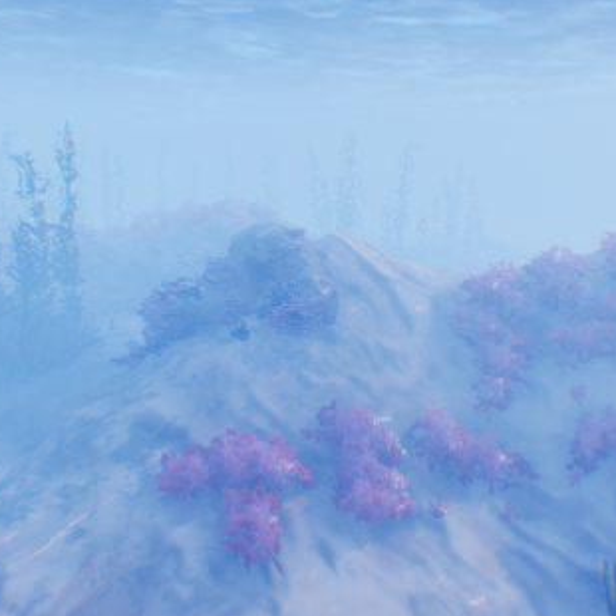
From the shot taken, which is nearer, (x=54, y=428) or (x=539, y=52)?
(x=54, y=428)

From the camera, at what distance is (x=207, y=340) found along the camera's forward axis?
16.1 meters

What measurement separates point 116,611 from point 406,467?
576cm

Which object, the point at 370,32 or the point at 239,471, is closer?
the point at 239,471

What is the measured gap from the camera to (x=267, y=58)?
37.0m

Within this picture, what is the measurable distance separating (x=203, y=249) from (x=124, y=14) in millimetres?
10589

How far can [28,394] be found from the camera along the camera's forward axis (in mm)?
18704

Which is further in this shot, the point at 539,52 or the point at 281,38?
the point at 539,52

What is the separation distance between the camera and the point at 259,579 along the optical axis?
10.6 meters

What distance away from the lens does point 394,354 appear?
50.5 ft

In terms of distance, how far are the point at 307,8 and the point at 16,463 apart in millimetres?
19548

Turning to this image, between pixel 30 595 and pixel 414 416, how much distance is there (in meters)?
7.69

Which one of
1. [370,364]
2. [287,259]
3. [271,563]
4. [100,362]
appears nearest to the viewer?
[271,563]

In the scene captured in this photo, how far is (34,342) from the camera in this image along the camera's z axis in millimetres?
20869

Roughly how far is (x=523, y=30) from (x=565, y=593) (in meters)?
25.2

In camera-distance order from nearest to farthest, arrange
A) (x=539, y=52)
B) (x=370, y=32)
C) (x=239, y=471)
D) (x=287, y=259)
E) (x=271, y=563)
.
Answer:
(x=271, y=563)
(x=239, y=471)
(x=287, y=259)
(x=370, y=32)
(x=539, y=52)

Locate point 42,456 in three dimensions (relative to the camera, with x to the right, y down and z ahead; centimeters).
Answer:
(-570, 313, 1468)

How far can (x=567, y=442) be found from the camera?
14.0m

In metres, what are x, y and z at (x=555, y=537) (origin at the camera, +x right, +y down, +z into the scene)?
(4.80, 4.35, 12.35)

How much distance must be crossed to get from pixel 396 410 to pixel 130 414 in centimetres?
581

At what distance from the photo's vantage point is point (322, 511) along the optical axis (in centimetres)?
1181

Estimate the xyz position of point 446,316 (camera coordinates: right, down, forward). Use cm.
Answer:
(366, 17, 1645)

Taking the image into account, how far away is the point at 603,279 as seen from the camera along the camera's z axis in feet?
55.1
